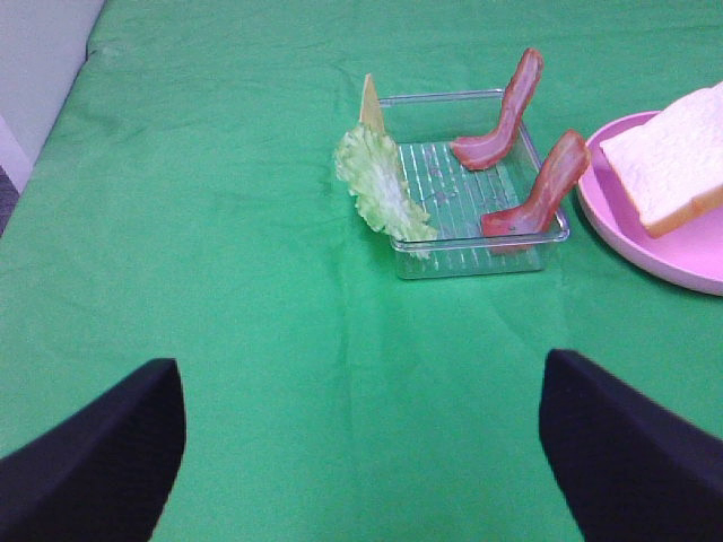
**Is the surface at (23, 365) farther from the camera than the surface at (316, 481)?**
yep

**Judging from the image, how far is the surface at (549, 246) from the surface at (316, 481) (m)?**
0.240 metres

**please estimate depth for the surface at (423, 87)
Give it in m.**
0.628 metres

